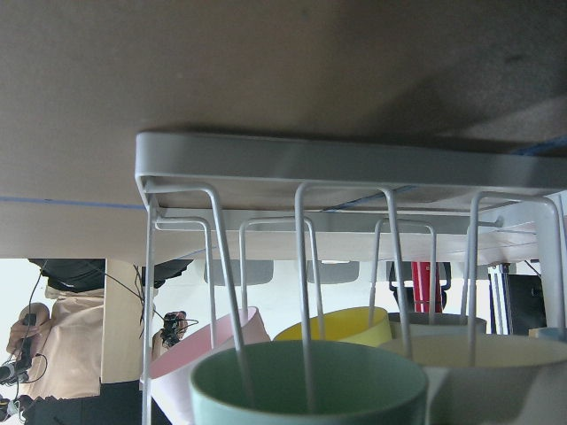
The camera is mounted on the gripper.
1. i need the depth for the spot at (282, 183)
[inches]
about 8.1 in
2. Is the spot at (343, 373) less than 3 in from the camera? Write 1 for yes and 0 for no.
0
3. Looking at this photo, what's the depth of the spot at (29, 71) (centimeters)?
about 9.6 cm
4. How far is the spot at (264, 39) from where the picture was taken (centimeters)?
about 8.7 cm
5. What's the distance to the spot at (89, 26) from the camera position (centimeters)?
about 8.1 cm
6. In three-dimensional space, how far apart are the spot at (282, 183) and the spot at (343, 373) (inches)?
about 3.6 in
